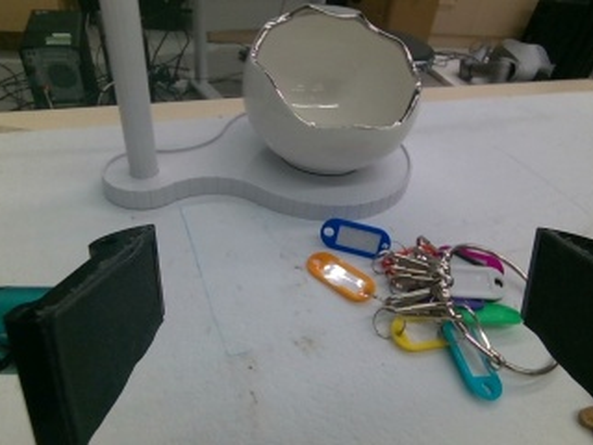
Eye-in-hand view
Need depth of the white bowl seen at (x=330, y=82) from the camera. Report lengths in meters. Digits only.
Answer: 0.354
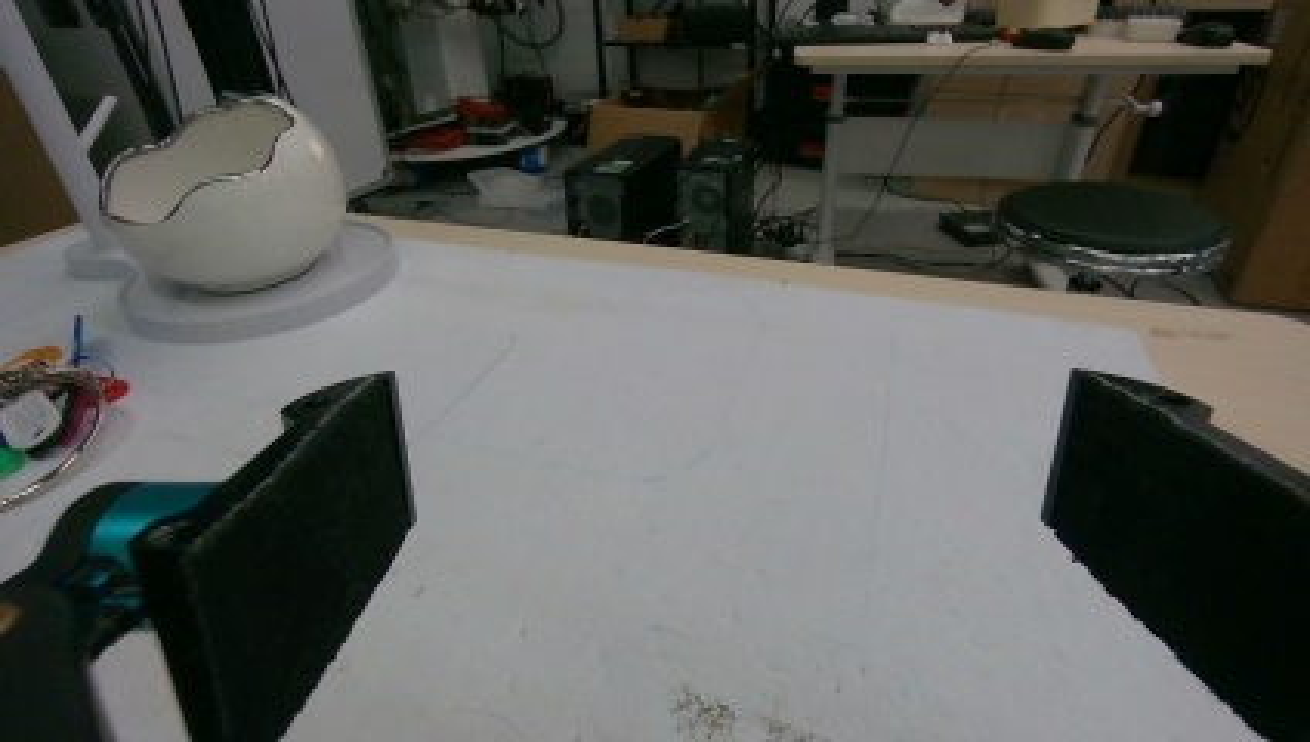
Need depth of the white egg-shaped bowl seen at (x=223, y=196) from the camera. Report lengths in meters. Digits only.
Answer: 0.361
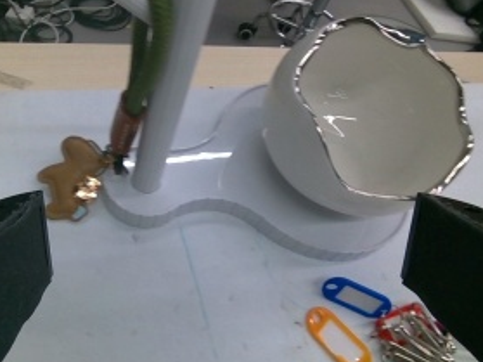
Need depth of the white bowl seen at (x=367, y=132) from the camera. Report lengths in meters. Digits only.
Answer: 0.297
